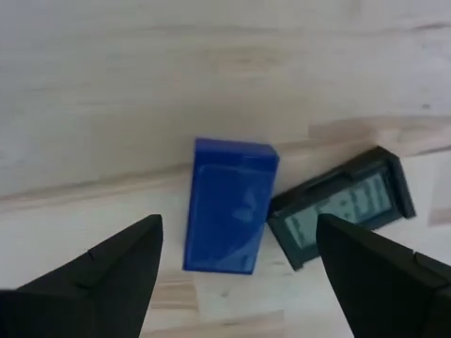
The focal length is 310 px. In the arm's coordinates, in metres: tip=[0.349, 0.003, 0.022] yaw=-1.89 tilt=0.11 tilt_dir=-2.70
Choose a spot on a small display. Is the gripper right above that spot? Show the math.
Small display: at (360, 202)
Where the gripper would land: (235, 201)
Offset right in the image ≈ 0.055 m
Offset up in the image ≈ -0.005 m
Image right, in the arm's axes = (cos(yaw), sin(yaw)) = (cos(-1.89), sin(-1.89)) = (-0.314, -0.949)
Image up, in the arm's axes = (-sin(yaw), cos(yaw)) = (0.949, -0.314)
Move = offset right × image right + offset up × image up = 0.055 × (-0.314, -0.949) + (-0.005) × (0.949, -0.314) = (-0.022, -0.051) m
Target = tip + move = (0.349, 0.003) + (-0.022, -0.051) = (0.327, -0.048) m
Length of the move = √((-0.022)² + (-0.051)²) = 0.056 m
Lined up (within 0.02 m)? 0.056 ≥ 0.02, so no
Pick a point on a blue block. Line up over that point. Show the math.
Blue block: at (235, 167)
Where the gripper would land: (235, 201)
Offset right in the image ≈ -0.001 m
Offset up in the image ≈ 0.015 m
Image right, in the arm's axes = (cos(yaw), sin(yaw)) = (cos(-1.89), sin(-1.89)) = (-0.314, -0.949)
Image up, in the arm's axes = (-sin(yaw), cos(yaw)) = (0.949, -0.314)
Move = offset right × image right + offset up × image up = -0.001 × (-0.314, -0.949) + 0.015 × (0.949, -0.314) = (0.015, -0.004) m
Target = tip + move = (0.349, 0.003) + (0.015, -0.004) = (0.364, -0.001) m
Length of the move = √(0.015² + (-0.004)²) = 0.016 m
Lined up already (within 0.02 m)? 0.016 < 0.02, so yes
